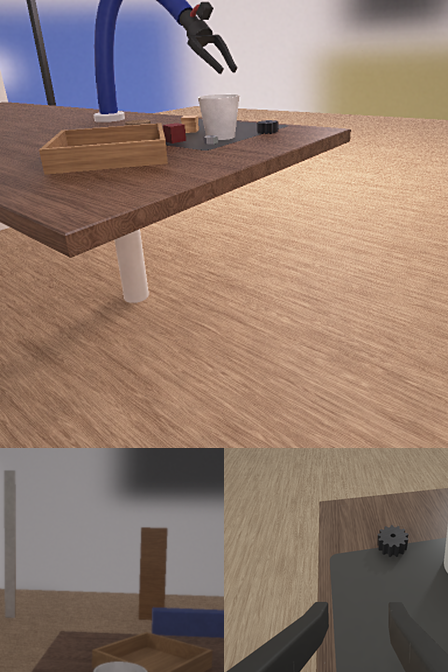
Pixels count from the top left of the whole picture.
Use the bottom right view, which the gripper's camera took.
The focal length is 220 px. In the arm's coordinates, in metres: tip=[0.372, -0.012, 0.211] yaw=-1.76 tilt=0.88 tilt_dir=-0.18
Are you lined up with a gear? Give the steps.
Gear: at (392, 540)
Where the gripper would land if lowered straight down: (365, 670)
Gap right in the picture ≈ 0.038 m
Gap up in the picture ≈ 0.164 m
Picture right, in the arm's axes = (cos(yaw), sin(yaw)) = (cos(-1.76), sin(-1.76)) = (-0.188, -0.982)
Picture up, in the arm's axes = (-sin(yaw), cos(yaw)) = (0.982, -0.188)
Move = gap right * picture right + gap up * picture up = 0.038 * (-0.188, -0.982) + 0.164 * (0.982, -0.188) = (0.154, -0.068) m
Goal = tip + move = (0.372, -0.012) + (0.154, -0.068) = (0.526, -0.080) m
Length of the move = sqrt(0.154^2 + (-0.068)^2) = 0.168 m
Lined up (within 0.02 m)? 0.168 >= 0.02, so no
